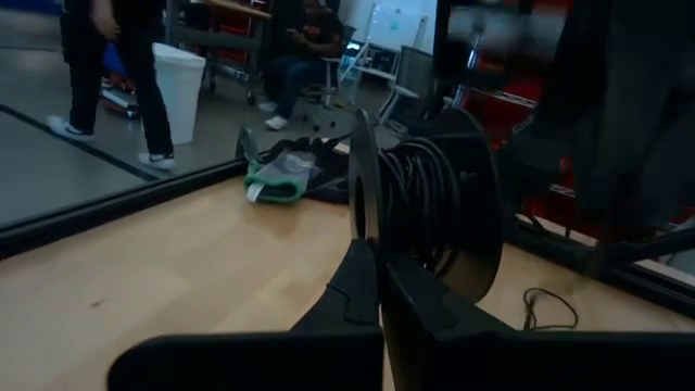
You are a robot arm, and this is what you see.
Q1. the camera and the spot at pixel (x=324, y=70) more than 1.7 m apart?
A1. yes

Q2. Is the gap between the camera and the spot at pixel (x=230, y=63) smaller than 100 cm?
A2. no

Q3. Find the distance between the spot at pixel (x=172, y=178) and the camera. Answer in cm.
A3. 41.4 cm

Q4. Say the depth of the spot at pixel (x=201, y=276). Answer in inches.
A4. 12.0 in

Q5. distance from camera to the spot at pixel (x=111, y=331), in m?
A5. 0.237 m

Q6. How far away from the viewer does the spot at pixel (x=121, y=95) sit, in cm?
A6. 291.5 cm

